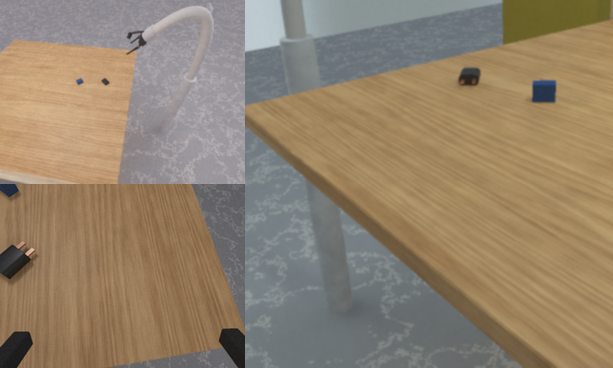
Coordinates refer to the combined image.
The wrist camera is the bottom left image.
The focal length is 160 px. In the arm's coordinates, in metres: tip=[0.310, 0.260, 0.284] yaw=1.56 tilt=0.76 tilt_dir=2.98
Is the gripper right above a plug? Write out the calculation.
Plug: pixel (14, 259)
Going straight down, the gripper lands at: (108, 336)
Gap right in the picture: about -0.158 m
Gap up in the picture: about 0.120 m
Picture right, in the arm's axes = (cos(yaw), sin(yaw)) = (cos(1.56), sin(1.56)) = (0.011, 1.000)
Picture up, in the arm's axes = (-sin(yaw), cos(yaw)) = (-1.000, 0.011)
Move = gap right * picture right + gap up * picture up = -0.158 * (0.011, 1.000) + 0.120 * (-1.000, 0.011) = (-0.122, -0.157) m
Goal = tip + move = (0.310, 0.260) + (-0.122, -0.157) = (0.188, 0.103) m
Length of the move = sqrt((-0.122)^2 + (-0.157)^2) = 0.199 m
Lined up (within 0.02 m)? 0.199 >= 0.02, so no
